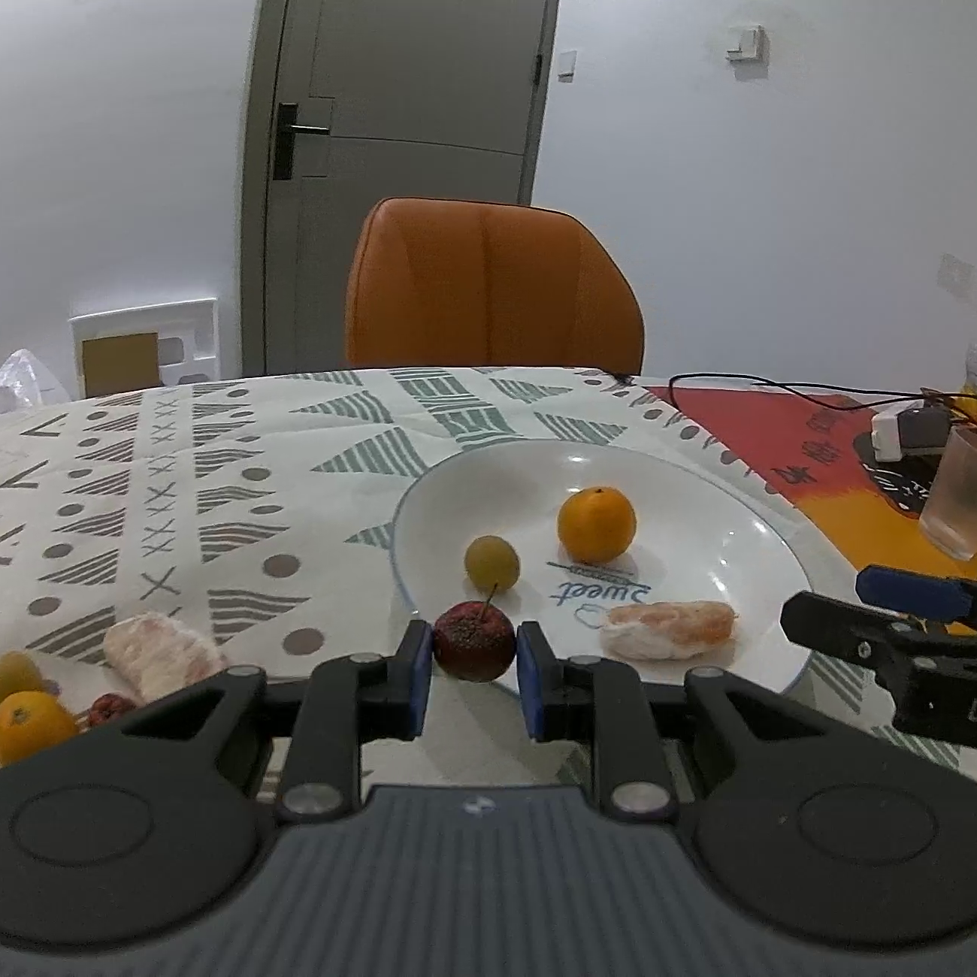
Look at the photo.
<question>What is the camera-relative position of the plastic cup, in centimetres, with the axes x right, y down, z forward?</question>
<answer>(42.9, 0.2, 36.9)</answer>
